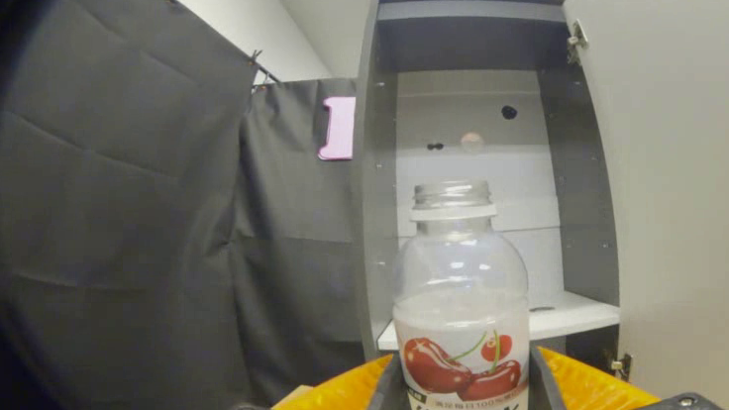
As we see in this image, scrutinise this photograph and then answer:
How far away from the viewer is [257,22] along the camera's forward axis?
2.065m

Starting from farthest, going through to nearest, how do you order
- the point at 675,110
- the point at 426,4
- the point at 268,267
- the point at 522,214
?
the point at 268,267 → the point at 522,214 → the point at 426,4 → the point at 675,110

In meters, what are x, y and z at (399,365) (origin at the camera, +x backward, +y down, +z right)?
(-0.133, 0.087, 0.011)

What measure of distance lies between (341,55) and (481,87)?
3.032 meters

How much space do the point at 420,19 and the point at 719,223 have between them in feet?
2.002

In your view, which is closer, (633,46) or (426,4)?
(633,46)

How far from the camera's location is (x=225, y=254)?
116.4cm

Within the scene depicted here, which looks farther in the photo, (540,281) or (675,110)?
(540,281)

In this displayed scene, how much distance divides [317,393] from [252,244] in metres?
1.130

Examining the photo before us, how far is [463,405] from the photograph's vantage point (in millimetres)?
104

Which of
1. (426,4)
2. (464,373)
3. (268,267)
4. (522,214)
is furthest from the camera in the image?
(268,267)

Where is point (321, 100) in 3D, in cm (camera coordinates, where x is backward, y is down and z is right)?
(-143.0, -54.9, -22.7)

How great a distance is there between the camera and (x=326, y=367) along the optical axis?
99.5 cm

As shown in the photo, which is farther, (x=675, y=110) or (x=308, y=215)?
(x=308, y=215)

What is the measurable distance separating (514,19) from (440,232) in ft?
1.941

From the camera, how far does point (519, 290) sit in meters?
0.116

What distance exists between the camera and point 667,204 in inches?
8.79

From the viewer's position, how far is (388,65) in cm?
64.2

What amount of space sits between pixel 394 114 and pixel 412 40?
7.98 inches

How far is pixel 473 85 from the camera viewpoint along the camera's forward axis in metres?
0.711

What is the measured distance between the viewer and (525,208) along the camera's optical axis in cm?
62.9

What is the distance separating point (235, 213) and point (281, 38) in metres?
2.104

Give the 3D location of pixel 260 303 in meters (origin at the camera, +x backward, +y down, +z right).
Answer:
(-1.087, 0.406, -0.406)
